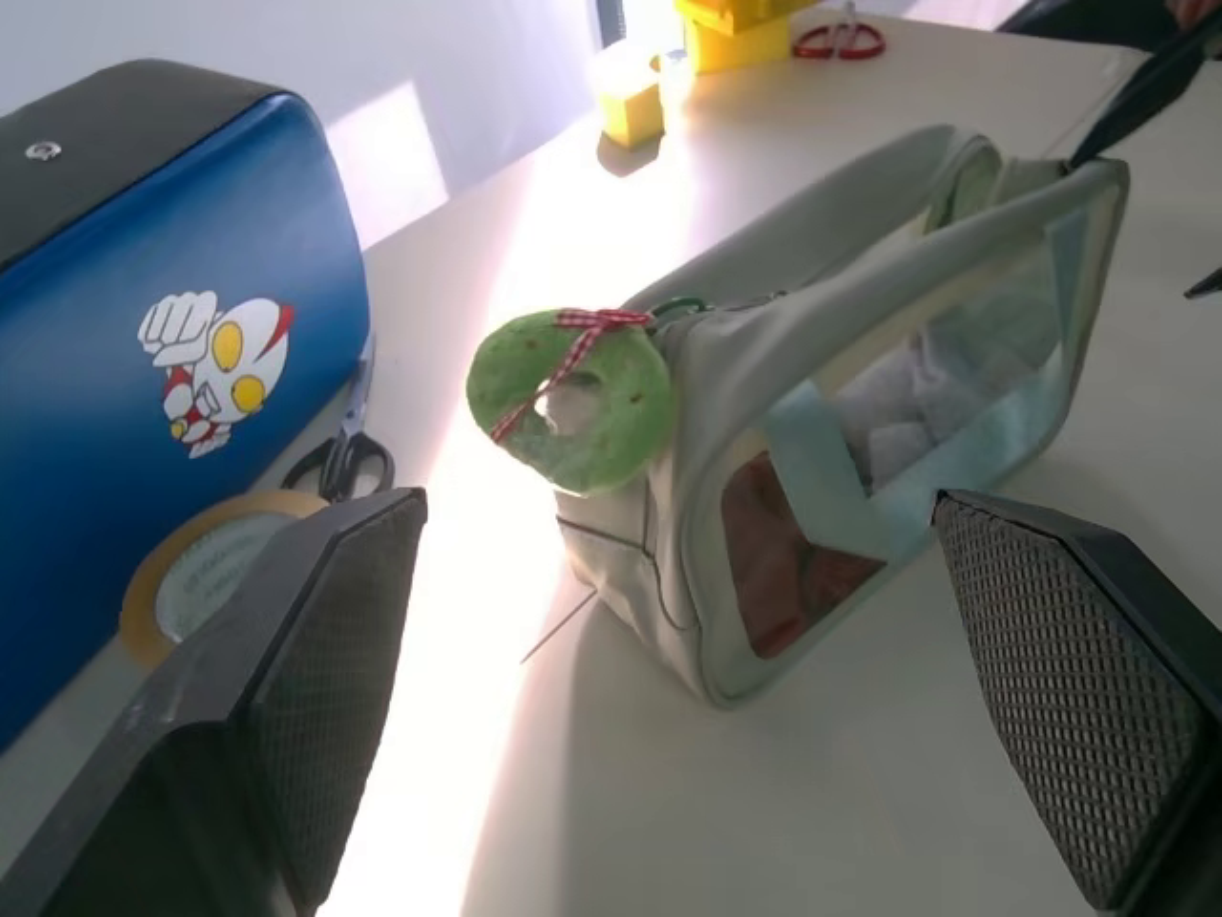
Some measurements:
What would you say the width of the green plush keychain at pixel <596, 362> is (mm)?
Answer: 62 mm
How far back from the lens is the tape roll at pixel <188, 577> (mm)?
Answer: 353 mm
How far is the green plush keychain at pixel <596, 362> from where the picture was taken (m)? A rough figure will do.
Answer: 0.23 m
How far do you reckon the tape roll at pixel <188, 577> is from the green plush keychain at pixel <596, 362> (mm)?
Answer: 245 mm
